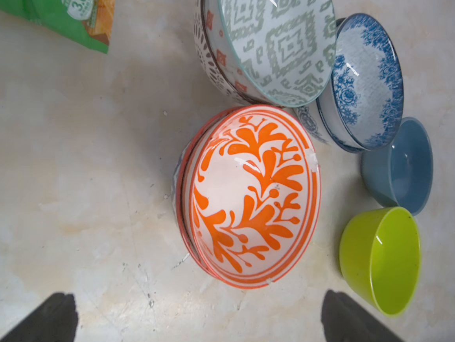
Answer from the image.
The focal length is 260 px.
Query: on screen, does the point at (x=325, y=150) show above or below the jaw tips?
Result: The point at (x=325, y=150) appears above the jaw tips in the photo.
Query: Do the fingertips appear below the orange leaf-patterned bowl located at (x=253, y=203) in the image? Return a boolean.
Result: True.
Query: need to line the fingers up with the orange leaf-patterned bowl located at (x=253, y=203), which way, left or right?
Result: Going by the photo, right.
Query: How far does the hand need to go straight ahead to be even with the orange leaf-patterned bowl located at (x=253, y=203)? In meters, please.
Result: 0.112 meters from the fingertips.
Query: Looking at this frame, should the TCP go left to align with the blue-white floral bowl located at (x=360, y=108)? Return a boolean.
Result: False
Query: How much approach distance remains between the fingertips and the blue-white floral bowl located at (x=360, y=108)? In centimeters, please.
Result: Still 20.0 centimeters.
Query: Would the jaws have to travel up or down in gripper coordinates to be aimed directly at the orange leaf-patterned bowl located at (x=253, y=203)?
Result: It's down.
